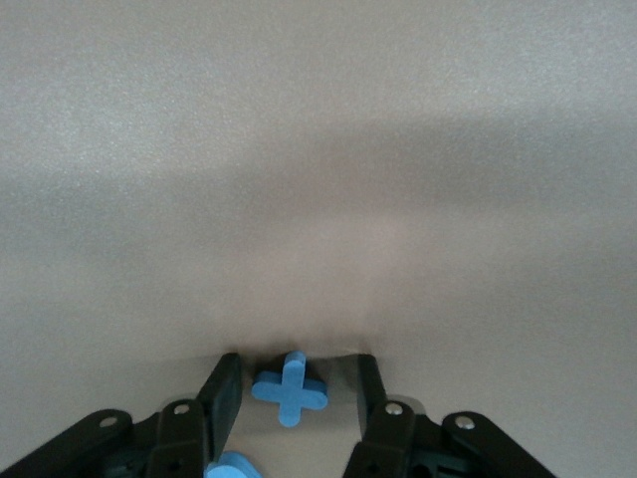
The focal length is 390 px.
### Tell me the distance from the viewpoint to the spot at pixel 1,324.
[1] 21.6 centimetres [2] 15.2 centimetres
[2]

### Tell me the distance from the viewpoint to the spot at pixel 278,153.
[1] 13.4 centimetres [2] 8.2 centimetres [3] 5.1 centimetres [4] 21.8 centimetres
[1]

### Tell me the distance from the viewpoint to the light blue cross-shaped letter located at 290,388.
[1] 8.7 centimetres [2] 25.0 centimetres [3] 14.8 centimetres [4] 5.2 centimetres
[3]

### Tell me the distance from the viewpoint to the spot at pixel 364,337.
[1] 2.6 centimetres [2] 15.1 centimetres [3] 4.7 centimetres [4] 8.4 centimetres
[2]

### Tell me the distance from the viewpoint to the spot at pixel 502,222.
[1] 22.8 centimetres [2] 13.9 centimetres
[2]

